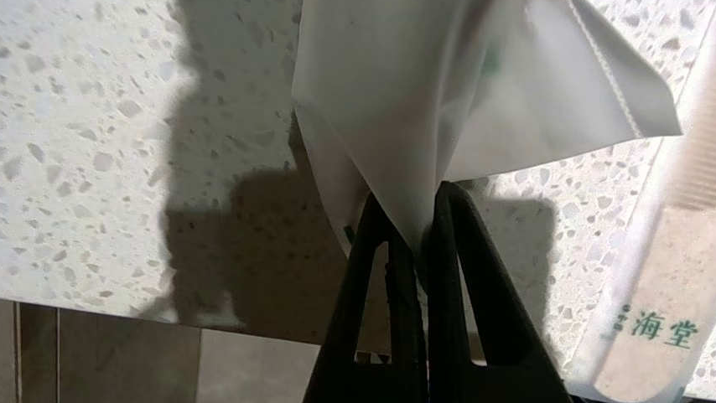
Input: How far off is the speckled counter at (2, 100) from the comb packet at (708, 190) (millimeters)?
Output: Roughly 202 mm.
Input: How far off is pixel (161, 291) from pixel (290, 15) (millimeters)?
Output: Roughly 91 mm.
Input: How far off is pixel (606, 163) from pixel (256, 282) (millimeters)?
Output: Roughly 109 mm.
Input: How far off is pixel (497, 191) from pixel (262, 99) (millimeters)?
Output: Roughly 72 mm.
